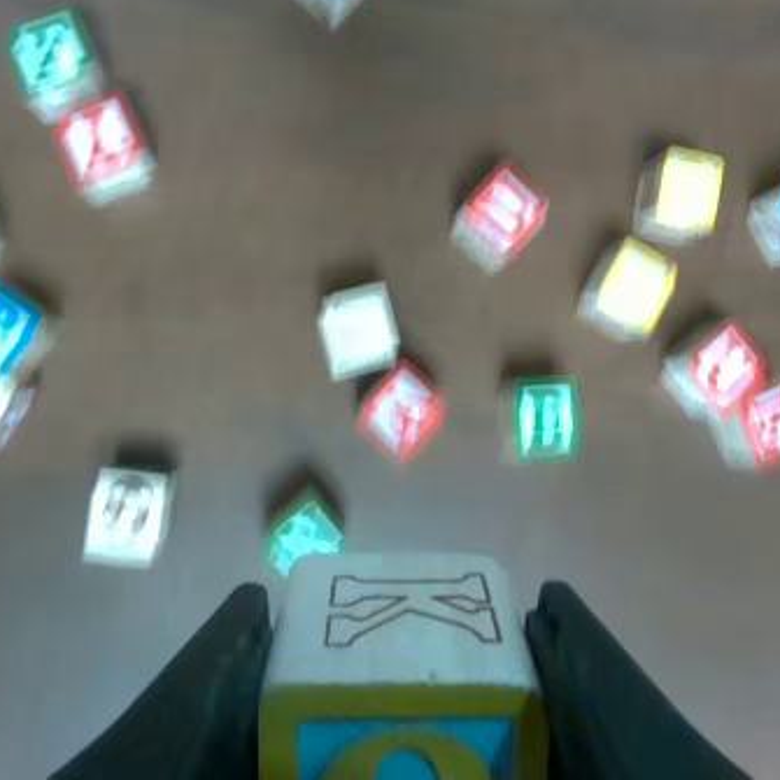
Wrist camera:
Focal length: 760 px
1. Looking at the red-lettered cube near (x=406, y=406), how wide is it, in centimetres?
3.5 cm
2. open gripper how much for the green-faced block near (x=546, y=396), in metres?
Around 0.032 m across.
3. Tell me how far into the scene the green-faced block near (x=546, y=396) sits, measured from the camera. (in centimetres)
Its depth is about 35.0 cm.
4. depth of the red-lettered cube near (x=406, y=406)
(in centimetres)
34.3 cm or so.
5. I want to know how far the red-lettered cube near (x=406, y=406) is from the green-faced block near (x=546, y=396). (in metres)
roughly 0.065 m
